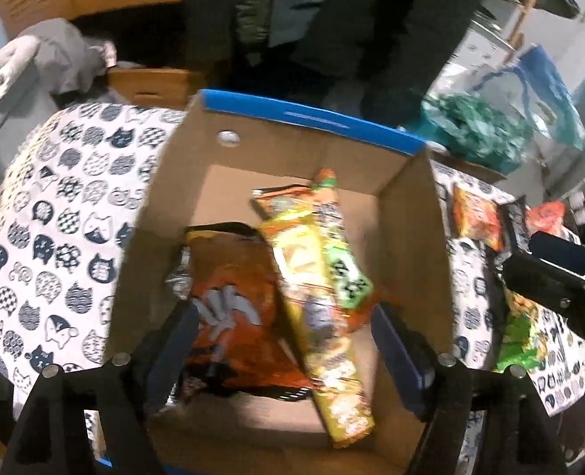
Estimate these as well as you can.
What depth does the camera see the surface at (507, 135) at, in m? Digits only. 0.405
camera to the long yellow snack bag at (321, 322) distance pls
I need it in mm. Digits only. 201
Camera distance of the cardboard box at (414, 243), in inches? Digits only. 9.5
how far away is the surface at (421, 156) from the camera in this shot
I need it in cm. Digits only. 24.2
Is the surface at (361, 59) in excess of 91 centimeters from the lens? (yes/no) No
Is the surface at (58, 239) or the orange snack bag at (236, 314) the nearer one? orange snack bag at (236, 314)
